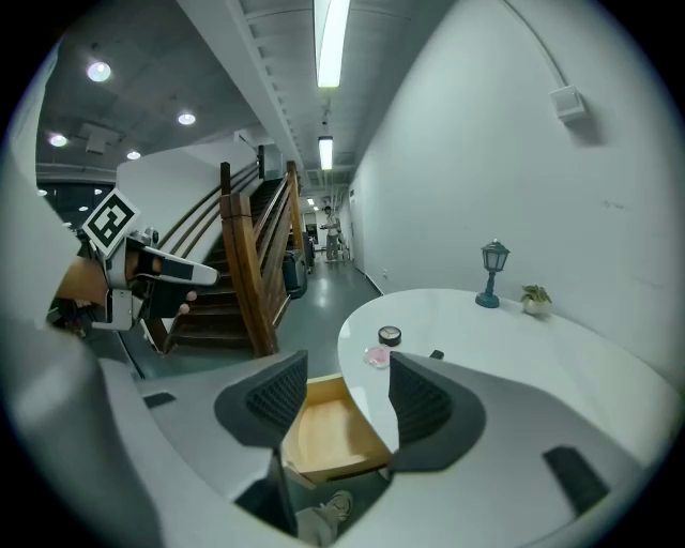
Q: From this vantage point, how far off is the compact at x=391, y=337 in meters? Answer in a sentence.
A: The compact at x=391, y=337 sits about 0.31 m away.
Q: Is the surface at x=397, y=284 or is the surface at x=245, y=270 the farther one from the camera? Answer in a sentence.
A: The more distant is the surface at x=397, y=284.
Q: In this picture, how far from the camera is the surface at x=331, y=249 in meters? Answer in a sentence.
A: The depth is 4.46 m.
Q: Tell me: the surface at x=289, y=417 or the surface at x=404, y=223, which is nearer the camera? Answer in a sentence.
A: That's the surface at x=289, y=417.
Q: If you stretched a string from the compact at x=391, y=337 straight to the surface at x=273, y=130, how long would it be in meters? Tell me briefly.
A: Around 2.64 m, point to point.
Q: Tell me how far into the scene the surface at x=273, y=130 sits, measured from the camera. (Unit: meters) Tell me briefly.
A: Depth: 1.61 m.
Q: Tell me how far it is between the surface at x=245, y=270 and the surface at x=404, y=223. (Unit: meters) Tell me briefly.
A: Around 1.30 m, point to point.
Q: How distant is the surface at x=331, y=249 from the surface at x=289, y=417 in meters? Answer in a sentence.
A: It comes to 4.46 m.
